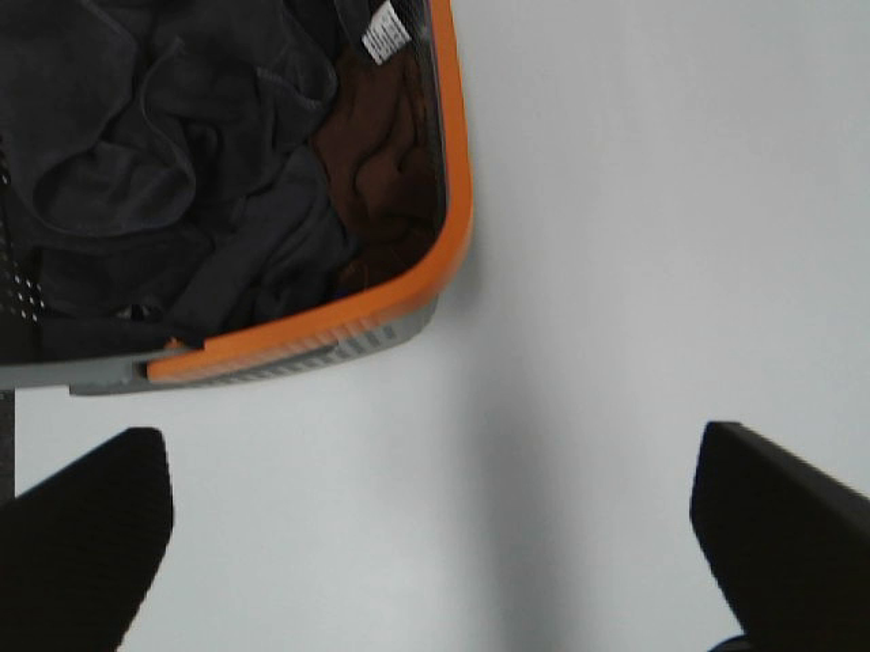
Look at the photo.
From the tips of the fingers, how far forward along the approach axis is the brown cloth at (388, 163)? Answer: Roughly 274 mm
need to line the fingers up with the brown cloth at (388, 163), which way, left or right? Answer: Left
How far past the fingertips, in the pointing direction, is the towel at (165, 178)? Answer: Roughly 311 mm
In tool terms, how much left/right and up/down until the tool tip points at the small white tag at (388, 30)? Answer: Left: 22 mm and up: 78 mm
